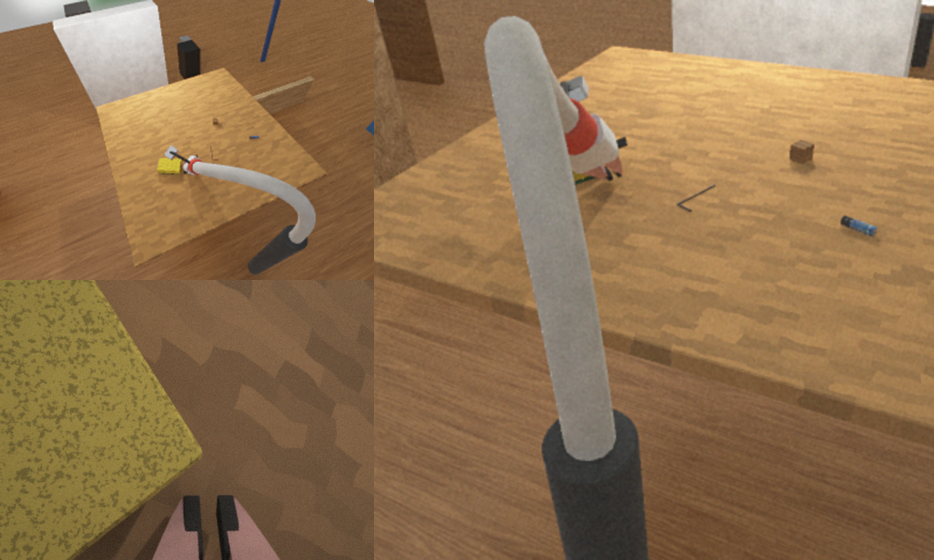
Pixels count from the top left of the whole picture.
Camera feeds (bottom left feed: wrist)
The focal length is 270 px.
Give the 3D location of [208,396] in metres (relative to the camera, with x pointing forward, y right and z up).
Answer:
(0.139, 0.011, 0.012)

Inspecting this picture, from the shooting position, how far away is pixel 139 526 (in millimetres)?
121

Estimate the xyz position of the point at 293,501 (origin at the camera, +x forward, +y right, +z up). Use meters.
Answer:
(0.154, 0.061, -0.046)

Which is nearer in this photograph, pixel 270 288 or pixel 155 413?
pixel 155 413

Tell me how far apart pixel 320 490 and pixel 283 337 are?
0.310 feet

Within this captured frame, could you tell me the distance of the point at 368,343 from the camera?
18.7 cm

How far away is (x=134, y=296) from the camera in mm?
129

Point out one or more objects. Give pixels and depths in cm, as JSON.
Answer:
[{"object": "sponge", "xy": [77, 421], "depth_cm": 8.4}]

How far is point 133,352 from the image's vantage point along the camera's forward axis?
9.3cm

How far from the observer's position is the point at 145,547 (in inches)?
4.79

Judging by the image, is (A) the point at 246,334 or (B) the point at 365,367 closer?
(A) the point at 246,334

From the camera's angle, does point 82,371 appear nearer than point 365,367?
Yes

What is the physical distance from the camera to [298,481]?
156 mm

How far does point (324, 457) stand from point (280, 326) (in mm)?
83

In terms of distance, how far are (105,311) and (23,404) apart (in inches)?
1.57

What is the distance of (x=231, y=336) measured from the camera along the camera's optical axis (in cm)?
14.7

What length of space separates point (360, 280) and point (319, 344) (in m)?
0.065

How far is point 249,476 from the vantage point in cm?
14.4
